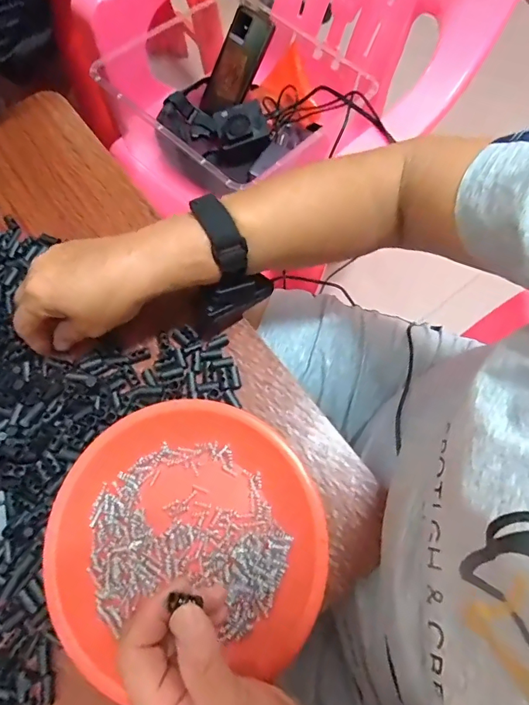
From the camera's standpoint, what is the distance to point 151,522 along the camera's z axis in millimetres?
348

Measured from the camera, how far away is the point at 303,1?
67.1 centimetres

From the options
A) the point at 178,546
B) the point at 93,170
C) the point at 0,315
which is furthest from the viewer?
the point at 93,170

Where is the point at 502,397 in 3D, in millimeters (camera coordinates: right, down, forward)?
(127, 23, 250)

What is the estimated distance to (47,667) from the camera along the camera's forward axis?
32.3 cm

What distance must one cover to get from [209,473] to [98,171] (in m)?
0.32

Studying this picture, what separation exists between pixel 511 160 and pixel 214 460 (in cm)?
28.6

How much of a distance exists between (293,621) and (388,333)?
27.2 cm

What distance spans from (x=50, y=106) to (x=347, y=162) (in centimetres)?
35.7

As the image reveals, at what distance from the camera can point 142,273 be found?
0.32 meters

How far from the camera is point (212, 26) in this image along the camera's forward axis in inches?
32.34

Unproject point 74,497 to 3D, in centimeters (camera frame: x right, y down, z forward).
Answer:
(-14.3, 10.8, 33.7)

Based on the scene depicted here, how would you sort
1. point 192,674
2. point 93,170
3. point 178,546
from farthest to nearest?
point 93,170 > point 178,546 > point 192,674

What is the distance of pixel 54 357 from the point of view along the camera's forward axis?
382 millimetres

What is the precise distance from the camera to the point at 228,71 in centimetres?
70.4

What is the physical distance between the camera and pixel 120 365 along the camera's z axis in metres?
0.38

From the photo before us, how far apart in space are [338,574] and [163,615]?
0.489ft

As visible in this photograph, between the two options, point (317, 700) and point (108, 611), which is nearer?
point (108, 611)

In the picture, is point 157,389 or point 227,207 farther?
point 157,389

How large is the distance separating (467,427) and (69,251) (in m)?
0.29

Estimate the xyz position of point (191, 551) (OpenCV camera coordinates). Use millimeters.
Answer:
(-55, 147, 342)

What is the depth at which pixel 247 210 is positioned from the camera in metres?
0.33

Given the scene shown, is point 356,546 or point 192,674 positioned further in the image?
point 356,546
